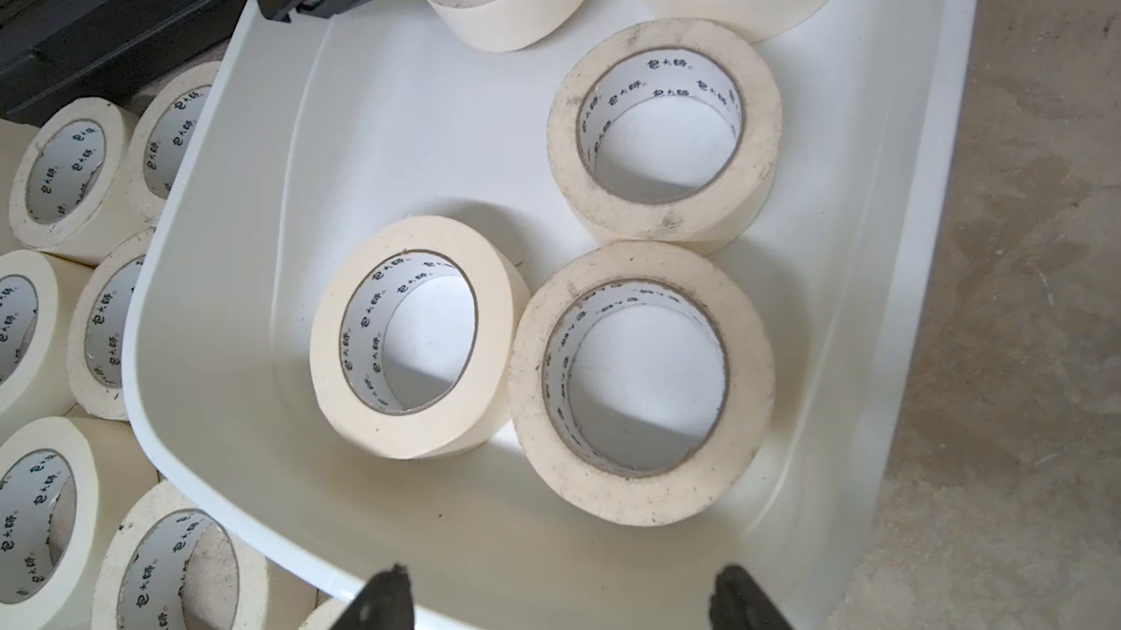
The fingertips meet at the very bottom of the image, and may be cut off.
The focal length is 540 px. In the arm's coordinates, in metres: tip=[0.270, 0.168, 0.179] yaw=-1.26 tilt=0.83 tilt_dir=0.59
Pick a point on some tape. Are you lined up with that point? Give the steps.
Tape: pixel (762, 134)
Going straight down, the gripper lands at: (660, 534)
Offset right in the picture ≈ 0.059 m
Offset up in the picture ≈ 0.161 m
Picture right, in the arm's axes = (cos(yaw), sin(yaw)) = (cos(-1.26), sin(-1.26)) = (0.306, -0.952)
Picture up, in the arm's axes = (-sin(yaw), cos(yaw)) = (0.952, 0.306)
Move = offset right × picture right + offset up × picture up = 0.059 × (0.306, -0.952) + 0.161 × (0.952, 0.306) = (0.171, -0.007) m
Goal = tip + move = (0.270, 0.168) + (0.171, -0.007) = (0.441, 0.161) m
Distance to move = √(0.171² + (-0.007)²) = 0.171 m
Lined up (within 0.02 m)? 0.171 ≥ 0.02, so no
